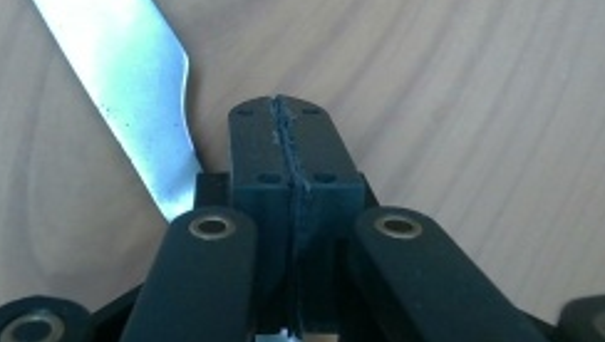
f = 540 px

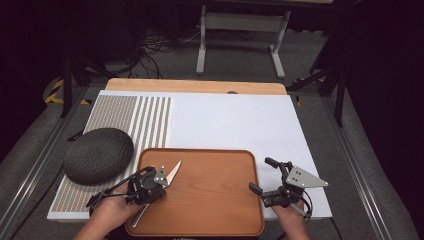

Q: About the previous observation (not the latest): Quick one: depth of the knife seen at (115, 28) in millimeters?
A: 108 mm
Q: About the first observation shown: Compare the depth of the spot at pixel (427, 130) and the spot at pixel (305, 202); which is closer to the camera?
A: the spot at pixel (305, 202)
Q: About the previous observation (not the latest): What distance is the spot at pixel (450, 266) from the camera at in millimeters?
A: 70 mm
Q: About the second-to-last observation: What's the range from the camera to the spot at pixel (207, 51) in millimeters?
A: 111 mm
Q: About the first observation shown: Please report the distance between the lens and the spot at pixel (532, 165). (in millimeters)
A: 117 mm
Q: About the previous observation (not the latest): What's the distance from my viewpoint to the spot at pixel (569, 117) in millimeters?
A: 118 mm
